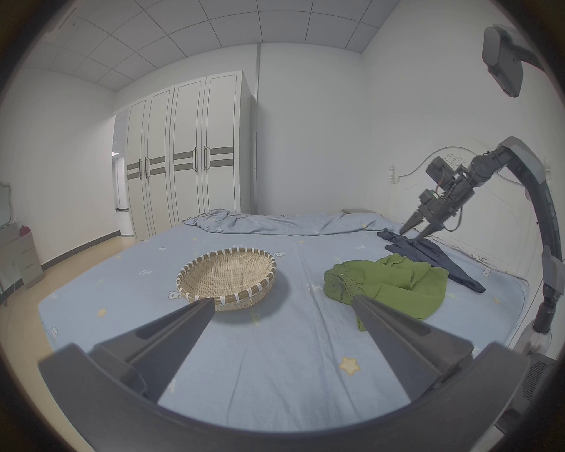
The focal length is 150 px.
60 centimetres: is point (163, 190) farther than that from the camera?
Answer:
Yes.
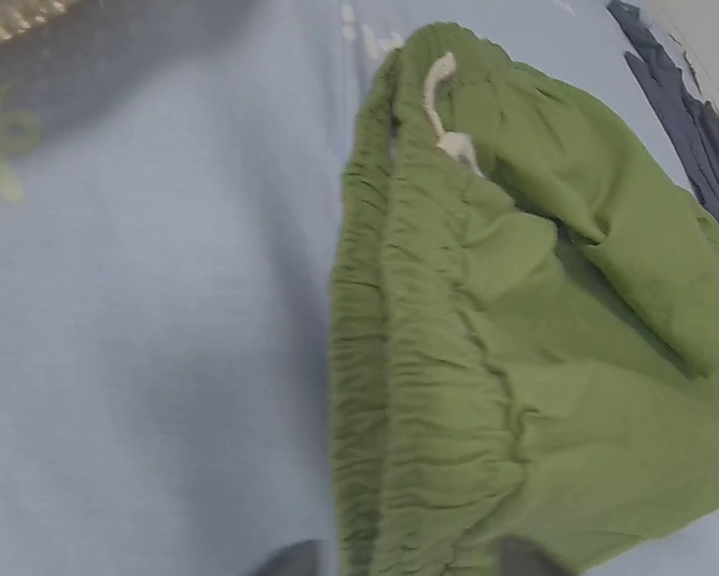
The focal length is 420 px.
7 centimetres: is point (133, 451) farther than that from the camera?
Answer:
Yes.
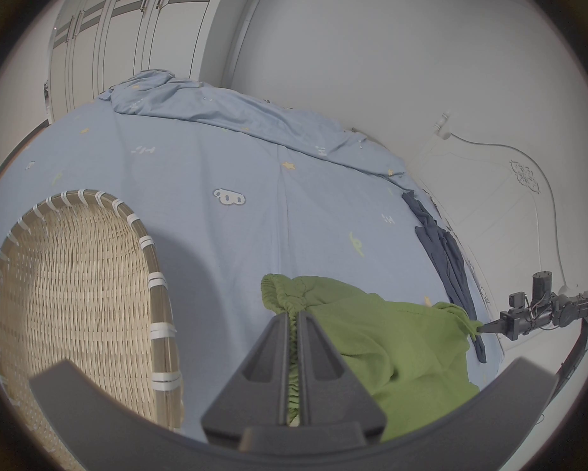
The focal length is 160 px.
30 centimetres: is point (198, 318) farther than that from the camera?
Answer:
No.
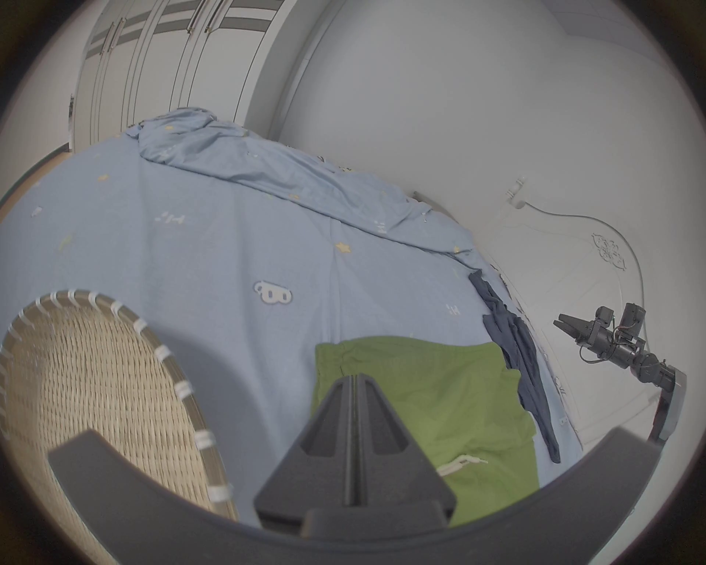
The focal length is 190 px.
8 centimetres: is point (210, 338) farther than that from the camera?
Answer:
Yes.
